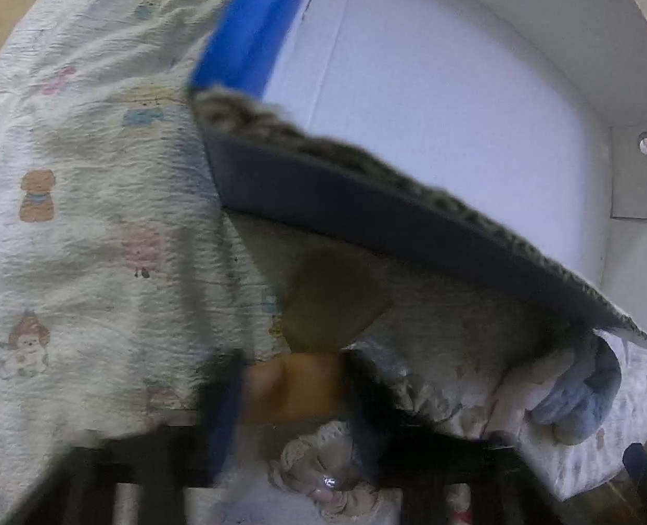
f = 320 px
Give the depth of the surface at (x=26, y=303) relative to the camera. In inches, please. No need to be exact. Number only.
4
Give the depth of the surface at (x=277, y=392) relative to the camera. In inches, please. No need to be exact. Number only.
4
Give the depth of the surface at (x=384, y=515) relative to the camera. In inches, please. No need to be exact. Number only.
5
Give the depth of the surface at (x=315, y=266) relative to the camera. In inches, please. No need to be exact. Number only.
5
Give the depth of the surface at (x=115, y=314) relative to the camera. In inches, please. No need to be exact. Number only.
4
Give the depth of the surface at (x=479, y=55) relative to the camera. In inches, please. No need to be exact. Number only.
7
